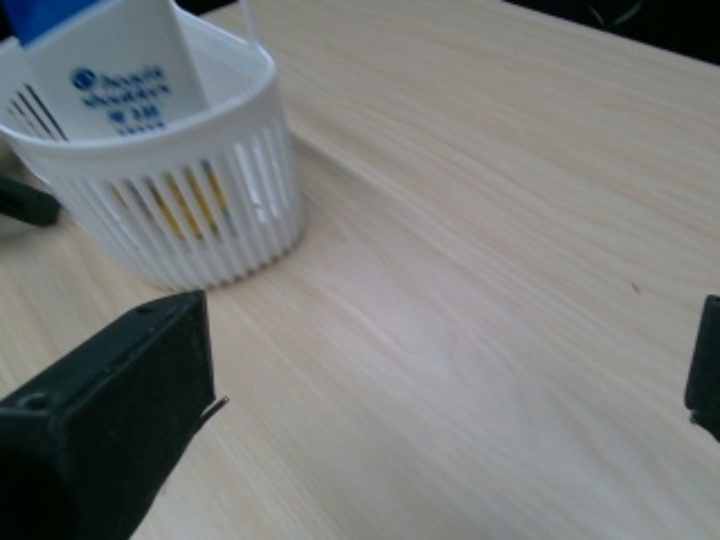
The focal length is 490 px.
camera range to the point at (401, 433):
21.4 centimeters
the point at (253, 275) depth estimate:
28.5 centimeters
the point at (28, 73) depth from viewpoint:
27.0 centimeters
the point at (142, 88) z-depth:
19.7 centimeters
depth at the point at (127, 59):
18.8 centimeters
